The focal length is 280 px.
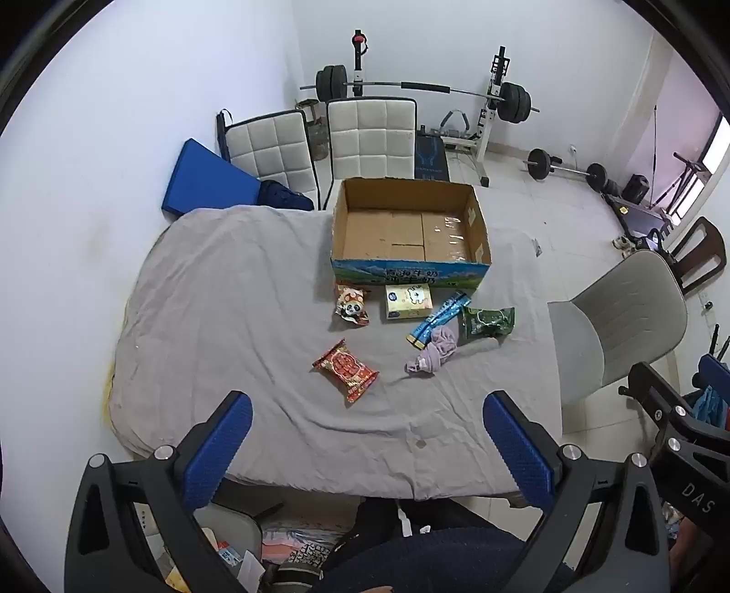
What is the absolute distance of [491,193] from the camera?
1.79 m

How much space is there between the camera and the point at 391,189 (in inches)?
25.21

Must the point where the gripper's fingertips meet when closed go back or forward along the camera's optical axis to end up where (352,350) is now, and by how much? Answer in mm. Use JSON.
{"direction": "forward", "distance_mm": 421}

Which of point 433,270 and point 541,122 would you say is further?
point 541,122

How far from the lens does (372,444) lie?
18.30 inches

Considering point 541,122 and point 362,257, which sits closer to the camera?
point 362,257

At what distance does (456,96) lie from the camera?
5.244 ft

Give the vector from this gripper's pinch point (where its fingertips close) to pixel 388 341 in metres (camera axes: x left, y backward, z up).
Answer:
(-0.046, -0.427, -0.028)

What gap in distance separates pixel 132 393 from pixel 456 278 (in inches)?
31.77

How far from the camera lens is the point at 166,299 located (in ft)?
1.98

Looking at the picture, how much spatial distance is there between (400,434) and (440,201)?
0.55 metres

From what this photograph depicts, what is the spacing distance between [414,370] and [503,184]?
78.35 inches

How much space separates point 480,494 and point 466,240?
57.9 centimetres

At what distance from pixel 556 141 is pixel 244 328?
283.1cm

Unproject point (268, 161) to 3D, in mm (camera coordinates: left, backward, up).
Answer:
(426, -1052, 651)

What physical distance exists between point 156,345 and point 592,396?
1911 millimetres

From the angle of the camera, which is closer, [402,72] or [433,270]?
[433,270]

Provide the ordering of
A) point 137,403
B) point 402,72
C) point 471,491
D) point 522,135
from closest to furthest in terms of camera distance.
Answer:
point 471,491
point 137,403
point 402,72
point 522,135

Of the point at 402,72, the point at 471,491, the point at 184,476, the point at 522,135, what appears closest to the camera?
the point at 184,476

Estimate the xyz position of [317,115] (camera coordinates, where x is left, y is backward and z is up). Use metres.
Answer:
(0.364, -1.697, 1.448)

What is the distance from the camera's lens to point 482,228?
0.59m

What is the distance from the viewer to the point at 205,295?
0.61 meters

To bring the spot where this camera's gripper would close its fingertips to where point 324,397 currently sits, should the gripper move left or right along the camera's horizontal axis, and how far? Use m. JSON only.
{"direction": "left", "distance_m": 0.078}

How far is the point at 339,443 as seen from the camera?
0.47 metres

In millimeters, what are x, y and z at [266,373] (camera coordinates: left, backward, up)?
(200, -527, -126)

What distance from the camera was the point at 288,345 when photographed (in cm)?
55.5

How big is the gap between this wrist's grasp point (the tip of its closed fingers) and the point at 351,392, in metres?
0.40
